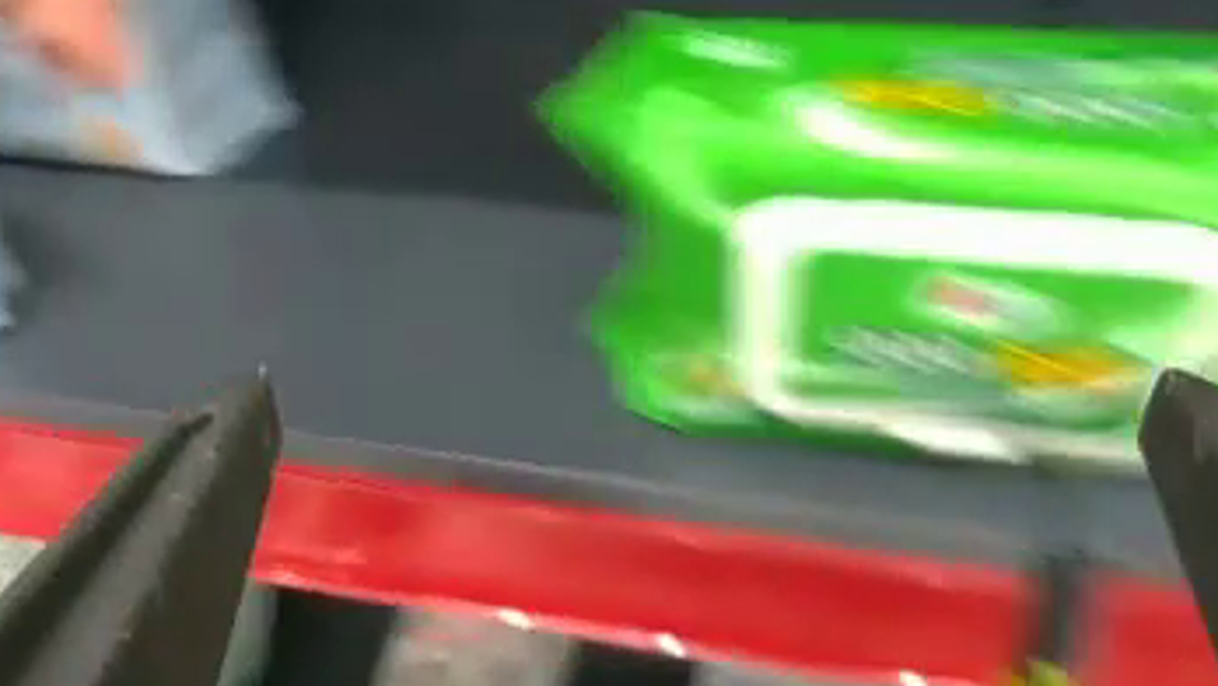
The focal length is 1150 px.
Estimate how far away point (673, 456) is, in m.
0.341
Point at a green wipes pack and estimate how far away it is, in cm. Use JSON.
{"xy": [981, 218], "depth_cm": 27.2}
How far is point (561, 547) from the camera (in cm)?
33.5
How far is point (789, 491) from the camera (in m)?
0.330
